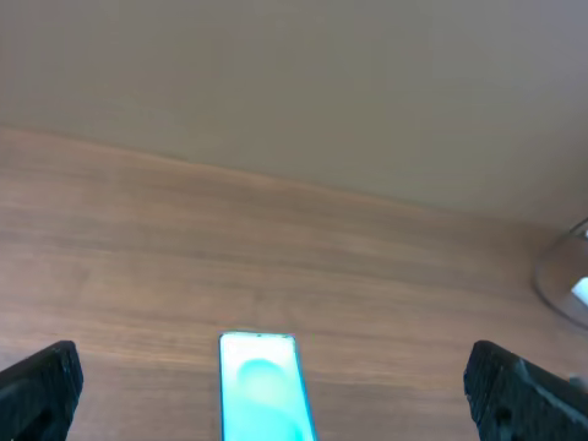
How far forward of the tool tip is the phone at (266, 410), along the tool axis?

About 135 mm.

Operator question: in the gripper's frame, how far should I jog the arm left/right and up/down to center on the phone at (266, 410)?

Left 7 mm; down 188 mm.

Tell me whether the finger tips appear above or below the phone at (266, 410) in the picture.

Above.

